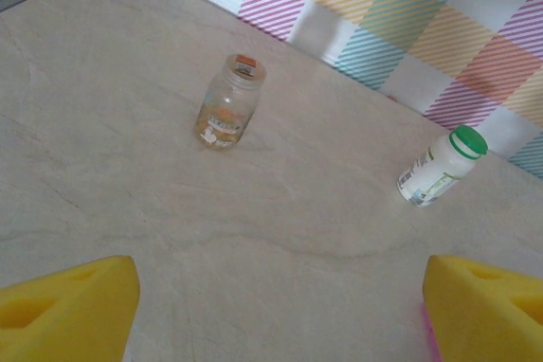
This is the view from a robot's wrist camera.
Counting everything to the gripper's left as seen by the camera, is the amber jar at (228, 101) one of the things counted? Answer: yes
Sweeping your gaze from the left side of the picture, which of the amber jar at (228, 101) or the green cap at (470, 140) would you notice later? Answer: the green cap
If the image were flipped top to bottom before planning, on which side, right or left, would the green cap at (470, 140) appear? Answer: right
